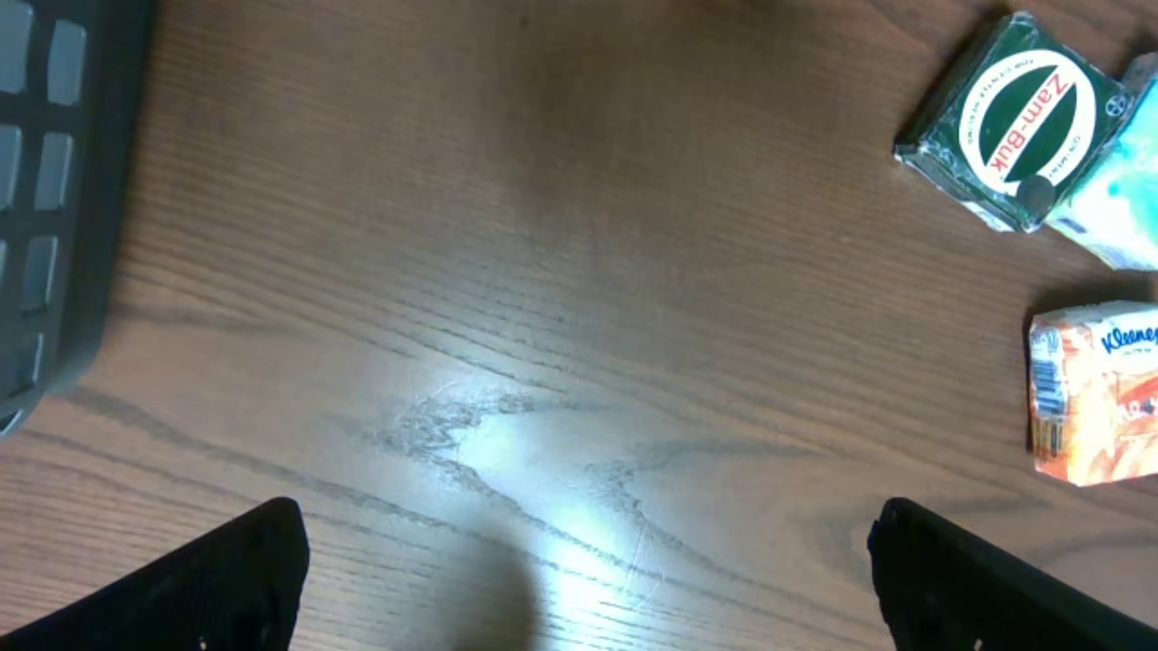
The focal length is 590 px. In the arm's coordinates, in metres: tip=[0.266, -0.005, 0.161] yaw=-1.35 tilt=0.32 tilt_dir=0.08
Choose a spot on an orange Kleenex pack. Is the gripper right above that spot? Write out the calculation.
Orange Kleenex pack: pixel (1095, 393)
Going straight down, the gripper lands at: (562, 349)
Offset right in the image ≈ 0.226 m
Offset up in the image ≈ -0.015 m
Image right, in the arm's axes = (cos(yaw), sin(yaw)) = (cos(-1.35), sin(-1.35)) = (0.219, -0.976)
Image up, in the arm's axes = (-sin(yaw), cos(yaw)) = (0.976, 0.219)
Move = offset right * image right + offset up * image up = 0.226 * (0.219, -0.976) + (-0.015) * (0.976, 0.219) = (0.035, -0.224) m
Target = tip + move = (0.266, -0.005) + (0.035, -0.224) = (0.301, -0.229) m
Distance to move = sqrt(0.035^2 + (-0.224)^2) = 0.227 m
Lined up (within 0.02 m)? 0.227 >= 0.02, so no
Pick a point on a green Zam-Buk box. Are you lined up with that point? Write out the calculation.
Green Zam-Buk box: pixel (1014, 123)
Going straight down, the gripper lands at: (562, 349)
Offset right in the image ≈ 0.178 m
Offset up in the image ≈ 0.095 m
Image right, in the arm's axes = (cos(yaw), sin(yaw)) = (cos(-1.35), sin(-1.35)) = (0.219, -0.976)
Image up, in the arm's axes = (-sin(yaw), cos(yaw)) = (0.976, 0.219)
Move = offset right * image right + offset up * image up = 0.178 * (0.219, -0.976) + 0.095 * (0.976, 0.219) = (0.132, -0.153) m
Target = tip + move = (0.266, -0.005) + (0.132, -0.153) = (0.398, -0.158) m
Distance to move = sqrt(0.132^2 + (-0.153)^2) = 0.202 m
Lined up (within 0.02 m)? 0.202 >= 0.02, so no
